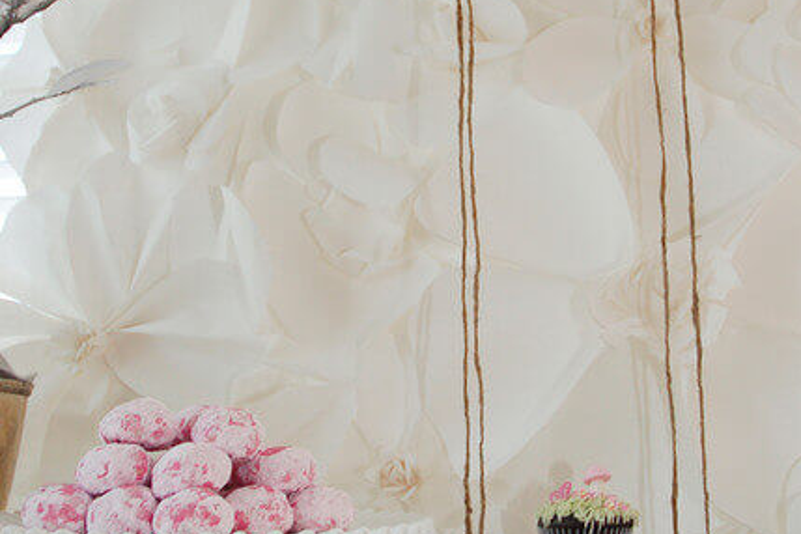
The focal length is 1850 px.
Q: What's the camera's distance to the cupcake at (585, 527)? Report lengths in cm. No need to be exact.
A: It's about 126 cm away.
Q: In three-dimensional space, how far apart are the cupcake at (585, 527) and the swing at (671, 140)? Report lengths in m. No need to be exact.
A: My estimate is 0.33 m.
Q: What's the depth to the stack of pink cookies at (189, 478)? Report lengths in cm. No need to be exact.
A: Somewhere near 117 cm.
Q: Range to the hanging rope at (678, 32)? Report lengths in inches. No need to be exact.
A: Estimated at 56 in.
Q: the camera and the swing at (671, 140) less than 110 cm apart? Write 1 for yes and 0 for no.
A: 0
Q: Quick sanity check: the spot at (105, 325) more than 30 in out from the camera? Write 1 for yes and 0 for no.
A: 1
